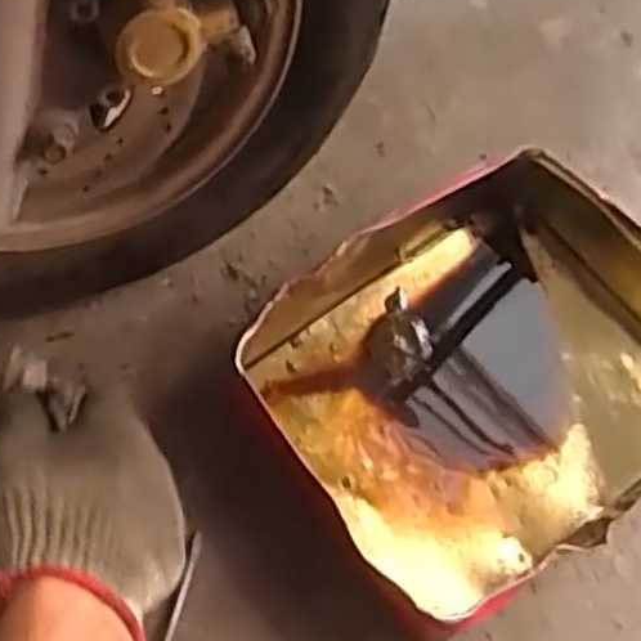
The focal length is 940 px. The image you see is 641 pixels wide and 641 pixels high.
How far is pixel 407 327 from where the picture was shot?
0.644 metres

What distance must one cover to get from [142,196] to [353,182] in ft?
0.597

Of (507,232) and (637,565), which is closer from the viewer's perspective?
(637,565)

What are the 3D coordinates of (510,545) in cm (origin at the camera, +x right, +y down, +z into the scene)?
(11.8, 14.0, 58.8)

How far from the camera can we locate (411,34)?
74.6cm

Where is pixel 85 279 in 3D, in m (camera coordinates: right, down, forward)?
(-0.150, -0.026, 0.593)

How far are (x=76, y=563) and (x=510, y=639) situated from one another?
1.060 ft

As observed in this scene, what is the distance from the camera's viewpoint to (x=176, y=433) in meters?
0.599

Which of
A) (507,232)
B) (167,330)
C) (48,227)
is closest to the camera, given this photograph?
(48,227)

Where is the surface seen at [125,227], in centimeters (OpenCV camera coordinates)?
(-11.8, -5.6, 56.7)

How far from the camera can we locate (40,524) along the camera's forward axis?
353 millimetres

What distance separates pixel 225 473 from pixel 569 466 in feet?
0.721

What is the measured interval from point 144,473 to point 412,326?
11.42 inches

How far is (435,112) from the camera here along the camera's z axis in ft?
2.369

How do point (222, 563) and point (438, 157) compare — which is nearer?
point (222, 563)

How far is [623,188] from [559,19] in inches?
6.12

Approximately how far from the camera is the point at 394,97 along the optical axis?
2.354ft

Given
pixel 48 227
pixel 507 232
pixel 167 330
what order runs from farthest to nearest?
pixel 507 232
pixel 167 330
pixel 48 227

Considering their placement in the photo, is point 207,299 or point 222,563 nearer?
point 222,563

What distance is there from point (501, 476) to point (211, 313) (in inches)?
8.56

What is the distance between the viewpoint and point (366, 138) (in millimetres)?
701

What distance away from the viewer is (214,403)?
60.7 centimetres

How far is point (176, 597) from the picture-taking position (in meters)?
0.551
